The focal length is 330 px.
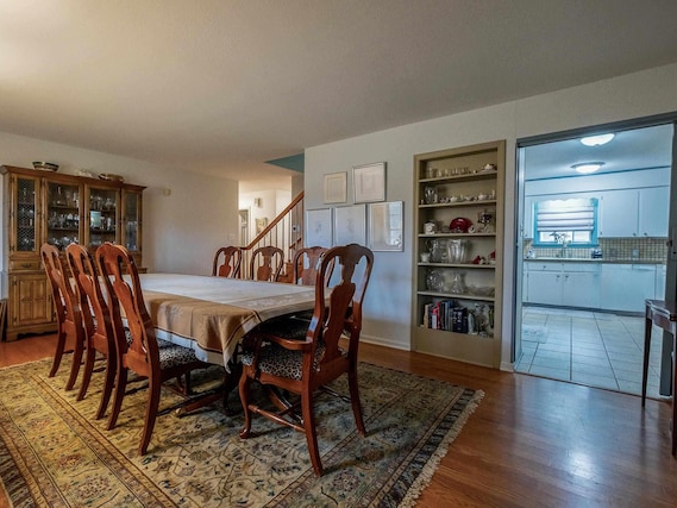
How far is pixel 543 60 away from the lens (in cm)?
222

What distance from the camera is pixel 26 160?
373 cm

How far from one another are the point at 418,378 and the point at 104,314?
2.20 m

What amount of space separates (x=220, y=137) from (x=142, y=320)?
278 centimetres

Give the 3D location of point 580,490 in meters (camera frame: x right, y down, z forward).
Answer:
(1.03, 1.01, 1.45)

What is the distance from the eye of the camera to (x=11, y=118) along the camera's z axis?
316 centimetres

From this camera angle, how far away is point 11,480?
4.52 feet

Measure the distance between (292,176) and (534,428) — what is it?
16.6ft

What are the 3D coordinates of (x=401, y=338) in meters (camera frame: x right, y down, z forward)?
(0.65, 0.89, 3.48)

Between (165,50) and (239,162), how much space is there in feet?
9.32

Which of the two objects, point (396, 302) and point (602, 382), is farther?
point (396, 302)

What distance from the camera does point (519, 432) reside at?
1.89 metres

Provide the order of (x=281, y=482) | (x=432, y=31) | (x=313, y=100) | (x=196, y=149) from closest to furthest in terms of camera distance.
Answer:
(x=281, y=482)
(x=432, y=31)
(x=313, y=100)
(x=196, y=149)

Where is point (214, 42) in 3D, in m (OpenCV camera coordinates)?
(-0.76, -1.30, 2.00)

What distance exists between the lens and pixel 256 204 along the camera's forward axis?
7.96 m

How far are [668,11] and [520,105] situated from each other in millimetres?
1076

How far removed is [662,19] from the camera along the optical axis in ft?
6.05

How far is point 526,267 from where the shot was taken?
20.0ft

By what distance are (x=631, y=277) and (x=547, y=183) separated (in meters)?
1.95

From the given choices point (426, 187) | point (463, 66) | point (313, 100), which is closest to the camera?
point (463, 66)

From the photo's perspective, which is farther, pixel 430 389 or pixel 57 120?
pixel 57 120

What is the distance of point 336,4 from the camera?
1701mm

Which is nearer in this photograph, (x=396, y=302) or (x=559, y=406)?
(x=559, y=406)
